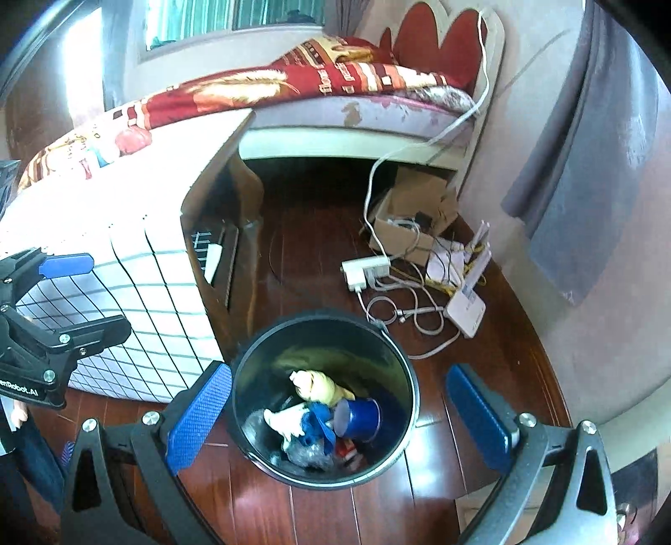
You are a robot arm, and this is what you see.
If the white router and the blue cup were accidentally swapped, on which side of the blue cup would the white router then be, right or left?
Left
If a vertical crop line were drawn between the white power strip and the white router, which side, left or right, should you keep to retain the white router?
Right
